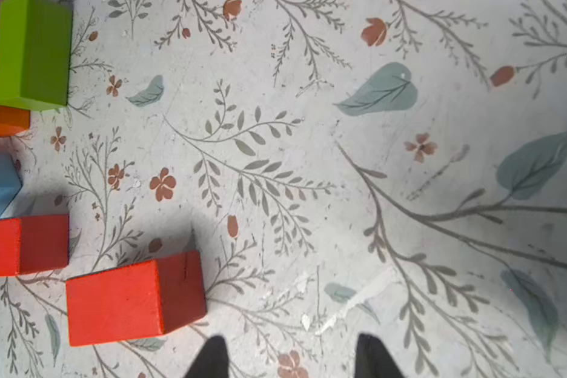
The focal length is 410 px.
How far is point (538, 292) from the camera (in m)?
0.136
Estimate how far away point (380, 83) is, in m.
0.170
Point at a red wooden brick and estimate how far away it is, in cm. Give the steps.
Location: (139, 300)
Opposite edges: (68, 317), (203, 286)
Span in pixels = sqrt((203 - 68)**2 + (317 - 286)**2) = 139 px
Real span ~ 6.4 cm
Depth = focal length * real span / span in pixels = 410 * 6.4 / 139 = 18.9 cm
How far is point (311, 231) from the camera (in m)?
0.175
